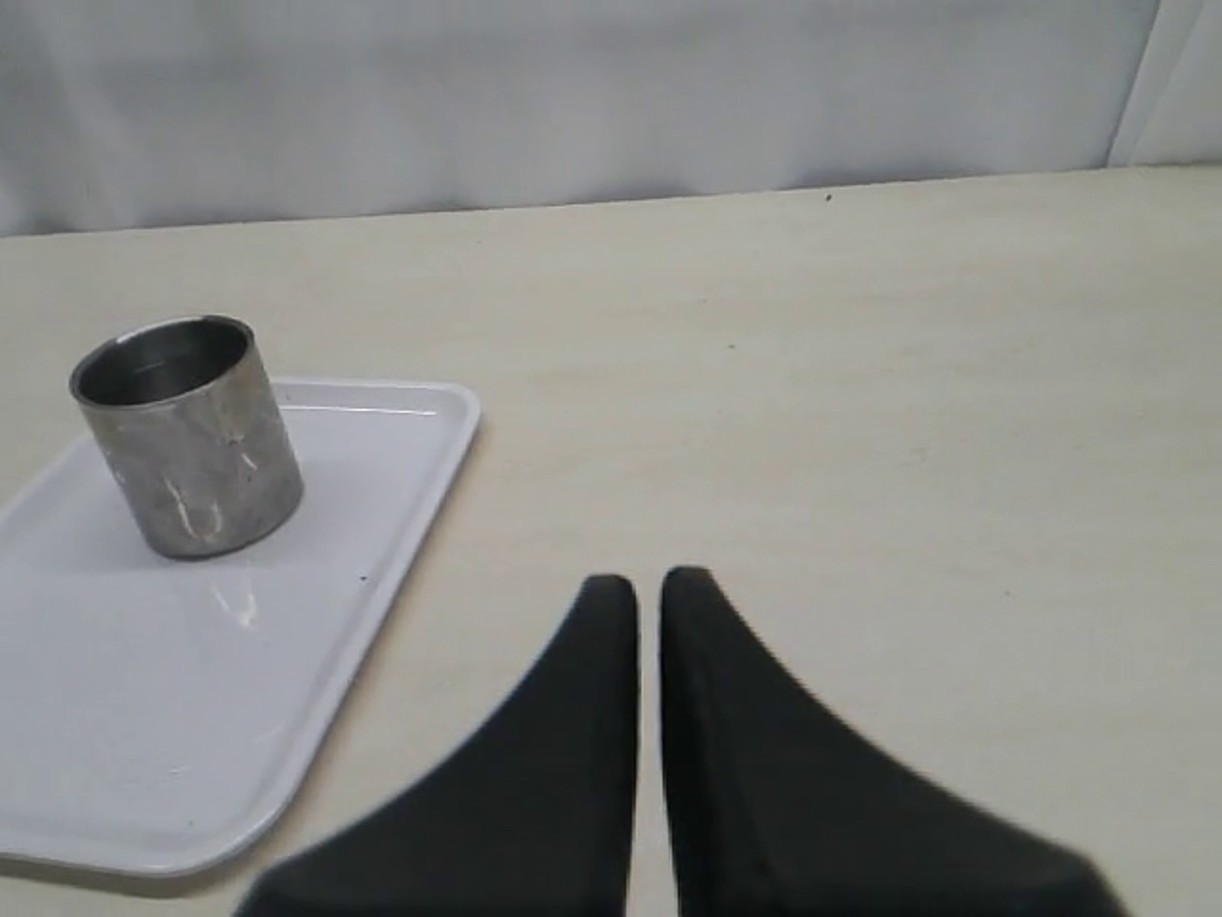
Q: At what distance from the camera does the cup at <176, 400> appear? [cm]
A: 36.4 centimetres
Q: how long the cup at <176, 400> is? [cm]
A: 10.4 centimetres
